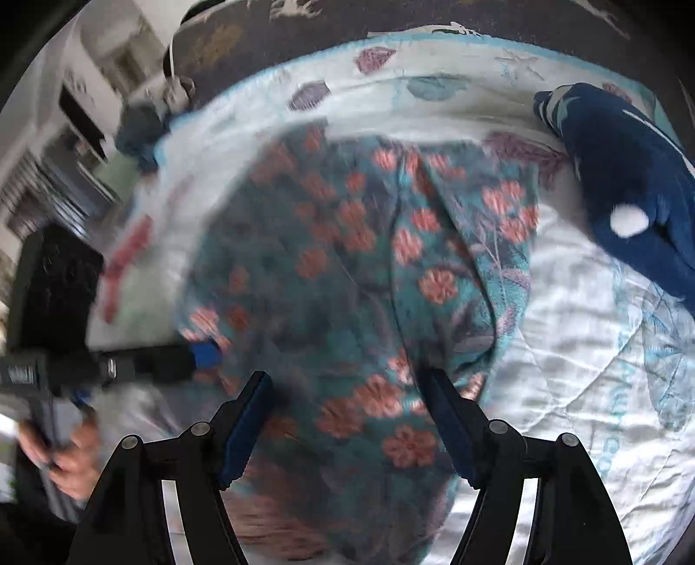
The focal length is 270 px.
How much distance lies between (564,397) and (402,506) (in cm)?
9.6

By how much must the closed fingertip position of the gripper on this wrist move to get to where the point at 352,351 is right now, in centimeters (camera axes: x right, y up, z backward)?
(0.0, 1.2, -0.5)

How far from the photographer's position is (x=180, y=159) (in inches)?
22.37

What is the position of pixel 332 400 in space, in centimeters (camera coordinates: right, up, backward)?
(-0.9, -4.8, -12.8)

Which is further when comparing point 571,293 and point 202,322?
point 202,322

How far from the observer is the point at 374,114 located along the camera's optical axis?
1.333 feet

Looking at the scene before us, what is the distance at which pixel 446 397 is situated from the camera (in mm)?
94

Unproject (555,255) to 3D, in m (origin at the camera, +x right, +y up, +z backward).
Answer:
(0.132, 0.031, -0.132)

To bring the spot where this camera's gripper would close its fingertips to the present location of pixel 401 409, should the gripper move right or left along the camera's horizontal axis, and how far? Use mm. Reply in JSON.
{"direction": "right", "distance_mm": 23}

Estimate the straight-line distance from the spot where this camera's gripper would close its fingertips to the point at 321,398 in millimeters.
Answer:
19

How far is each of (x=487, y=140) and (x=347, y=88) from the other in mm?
373

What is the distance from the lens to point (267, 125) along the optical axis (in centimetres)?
48.1

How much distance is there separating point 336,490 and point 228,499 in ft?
0.236

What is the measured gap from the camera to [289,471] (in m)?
0.118

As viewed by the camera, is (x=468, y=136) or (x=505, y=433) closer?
(x=505, y=433)

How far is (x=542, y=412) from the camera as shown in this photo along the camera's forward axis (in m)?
0.098

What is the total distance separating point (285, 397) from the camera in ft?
0.444

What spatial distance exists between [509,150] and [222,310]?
11.09 inches

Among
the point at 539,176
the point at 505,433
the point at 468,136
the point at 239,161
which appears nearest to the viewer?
the point at 505,433

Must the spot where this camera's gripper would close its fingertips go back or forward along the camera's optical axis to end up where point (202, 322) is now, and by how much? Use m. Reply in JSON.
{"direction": "forward", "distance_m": 0.040}

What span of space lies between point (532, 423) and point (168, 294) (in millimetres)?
287

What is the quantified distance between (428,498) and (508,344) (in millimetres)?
85

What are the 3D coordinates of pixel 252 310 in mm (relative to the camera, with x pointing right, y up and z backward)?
(-61, -4, -162)

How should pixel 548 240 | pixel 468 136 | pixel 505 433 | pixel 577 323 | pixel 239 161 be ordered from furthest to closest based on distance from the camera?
pixel 239 161, pixel 468 136, pixel 548 240, pixel 577 323, pixel 505 433

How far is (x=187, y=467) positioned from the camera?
5.4 centimetres

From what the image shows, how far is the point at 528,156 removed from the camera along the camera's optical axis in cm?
18.0

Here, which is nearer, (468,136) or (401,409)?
(401,409)
